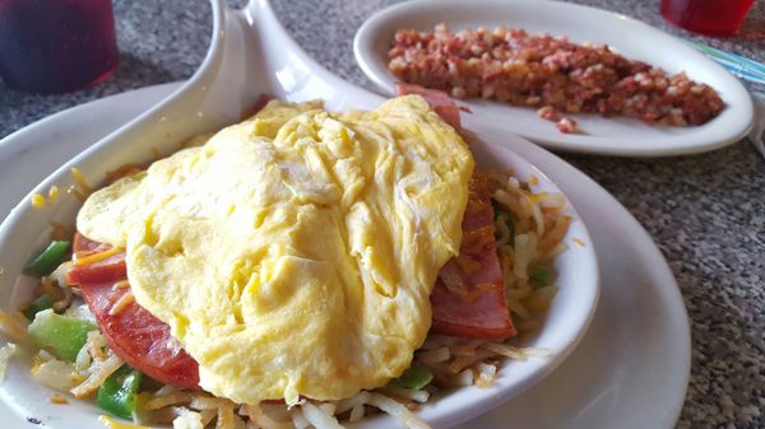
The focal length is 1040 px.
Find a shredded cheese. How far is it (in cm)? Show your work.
Pixel: (96, 256)
Endpoints: (73, 264), (121, 250)
Span in pixels = sqrt((121 - 73)^2 + (264 - 250)^2) = 50 px
Real span ≈ 1.8 cm
Distance = focal length * real span / span in pixels = 1040 * 1.8 / 50 = 37.4 cm
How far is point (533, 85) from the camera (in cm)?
60.5
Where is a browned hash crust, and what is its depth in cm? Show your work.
Pixel: (548, 75)
Endpoints: (390, 50), (722, 103)
Span in pixels = sqrt((722 - 390)^2 + (103 - 50)^2) = 336 px
Real span ≈ 19.6 cm
Distance = focal length * real span / span in pixels = 1040 * 19.6 / 336 = 60.7 cm
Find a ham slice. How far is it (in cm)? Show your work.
Pixel: (474, 259)
Endpoints: (444, 93), (482, 337)
Span in pixels = sqrt((482 - 444)^2 + (337 - 93)^2) = 247 px
Real span ≈ 8.8 cm
Distance = focal length * real span / span in pixels = 1040 * 8.8 / 247 = 37.1 cm
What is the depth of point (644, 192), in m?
0.534
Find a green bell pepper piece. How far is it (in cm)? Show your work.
Pixel: (60, 334)
Endpoints: (28, 327), (87, 339)
Span in pixels = sqrt((87 - 28)^2 + (339 - 327)^2) = 60 px
Real span ≈ 2.1 cm
Distance = focal length * real span / span in pixels = 1040 * 2.1 / 60 = 36.4 cm
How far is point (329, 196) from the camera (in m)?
0.370
